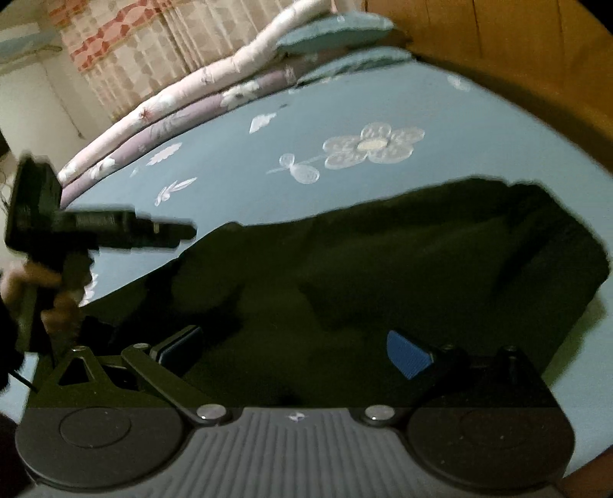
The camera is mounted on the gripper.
How far off is the dark garment seen at (x=403, y=268) from the point at (x=205, y=84)? Report lengths in inches.
approx. 41.4in
How far off is the point at (x=263, y=215) from the rolled quilts seen at (x=184, y=91)? Report lengths in inches.
approx. 36.0in
How far off is the bed seen at (x=230, y=183) from the point at (x=440, y=86)? Report lengths in inches.
approx. 19.6in
How far off is the point at (x=279, y=55) from the point at (x=280, y=197)? Report lengths in inches.
approx. 32.0in
How far off is the point at (x=221, y=206) from the point at (x=289, y=124)? Report lengths in inches.
approx. 11.1in
Is the bed seen at (x=230, y=183) or is the rolled quilts seen at (x=184, y=91) the farther one from the camera?
the rolled quilts
State how much farther from the camera the point at (x=279, y=55) is than the dark garment seen at (x=403, y=268). Report lengths in inches.
approx. 25.3in
